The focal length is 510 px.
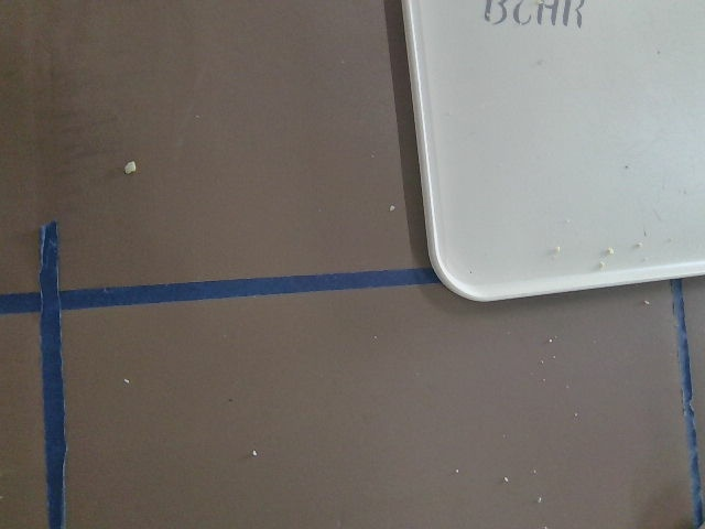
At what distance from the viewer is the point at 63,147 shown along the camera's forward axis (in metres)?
0.260

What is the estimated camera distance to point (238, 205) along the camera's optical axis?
282 mm

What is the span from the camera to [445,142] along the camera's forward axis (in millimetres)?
319

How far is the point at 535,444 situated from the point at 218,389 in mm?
200

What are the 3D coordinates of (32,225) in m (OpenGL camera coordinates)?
(-0.159, 0.021, -0.253)

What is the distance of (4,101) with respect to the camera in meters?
0.253

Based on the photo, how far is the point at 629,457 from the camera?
0.345 metres

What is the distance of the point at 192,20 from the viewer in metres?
0.282

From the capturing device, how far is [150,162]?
0.888 feet

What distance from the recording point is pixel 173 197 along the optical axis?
273 millimetres

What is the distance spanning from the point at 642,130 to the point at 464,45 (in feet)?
0.483

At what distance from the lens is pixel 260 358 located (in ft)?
0.918

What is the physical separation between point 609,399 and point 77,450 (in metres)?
0.321

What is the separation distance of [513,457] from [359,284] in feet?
0.482

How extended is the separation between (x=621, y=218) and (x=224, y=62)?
27.9cm

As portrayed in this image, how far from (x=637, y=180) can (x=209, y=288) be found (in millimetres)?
299

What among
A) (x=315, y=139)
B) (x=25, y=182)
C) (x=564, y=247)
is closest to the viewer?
(x=25, y=182)

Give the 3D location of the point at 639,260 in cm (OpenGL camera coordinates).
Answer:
(19.9, 0.5, -35.6)

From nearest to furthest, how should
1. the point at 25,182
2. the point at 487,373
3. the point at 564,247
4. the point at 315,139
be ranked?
the point at 25,182 < the point at 315,139 < the point at 487,373 < the point at 564,247

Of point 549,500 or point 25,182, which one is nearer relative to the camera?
point 25,182

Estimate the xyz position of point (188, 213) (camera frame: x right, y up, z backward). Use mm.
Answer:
(-88, 29, -275)

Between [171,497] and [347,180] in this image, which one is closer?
[171,497]

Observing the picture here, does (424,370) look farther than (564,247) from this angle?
No
